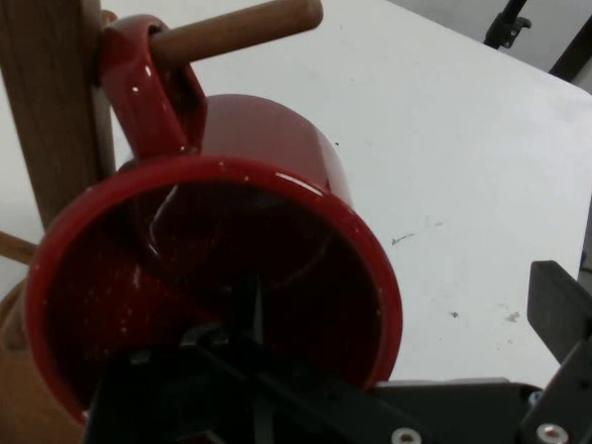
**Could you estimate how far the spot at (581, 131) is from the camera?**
It's roughly 58.9 centimetres from the lens.

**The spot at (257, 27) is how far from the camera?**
Around 16.0 centimetres.

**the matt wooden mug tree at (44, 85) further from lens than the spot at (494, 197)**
No.

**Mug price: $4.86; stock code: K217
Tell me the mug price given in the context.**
$4.86

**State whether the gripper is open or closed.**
The gripper is open.

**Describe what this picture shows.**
A shiny red mug hangs by its handle from a peg on a wooden stand, with a black gripper in front of it and a white tabletop behind.

